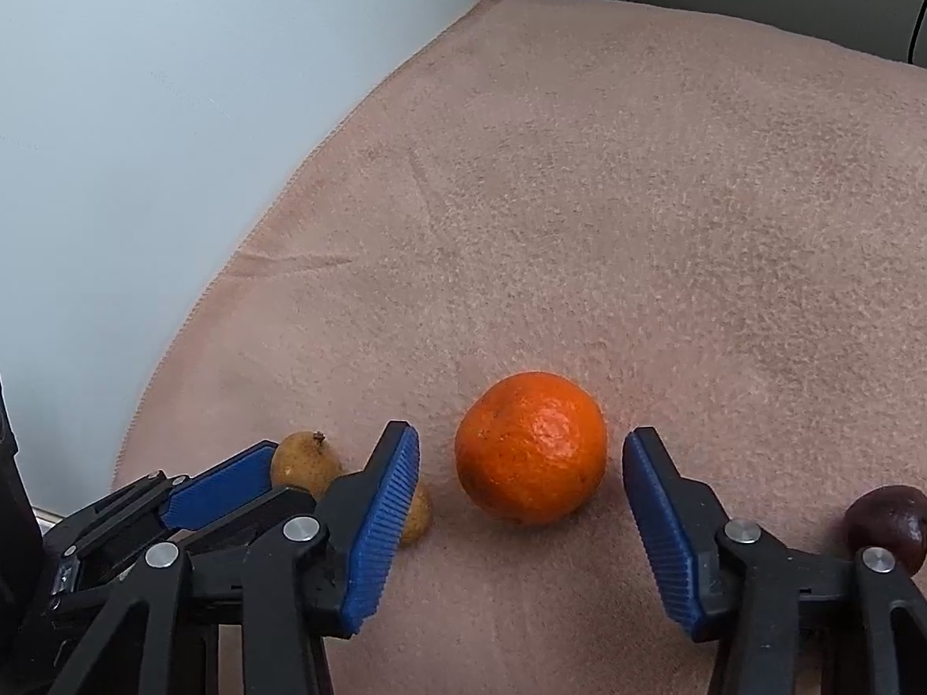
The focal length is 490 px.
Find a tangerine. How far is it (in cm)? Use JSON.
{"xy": [529, 448], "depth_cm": 11.1}
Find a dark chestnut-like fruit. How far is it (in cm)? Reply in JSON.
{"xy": [892, 522], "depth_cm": 7.7}
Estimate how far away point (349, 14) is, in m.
0.234
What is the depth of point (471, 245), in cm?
18.7
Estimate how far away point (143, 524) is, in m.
0.132
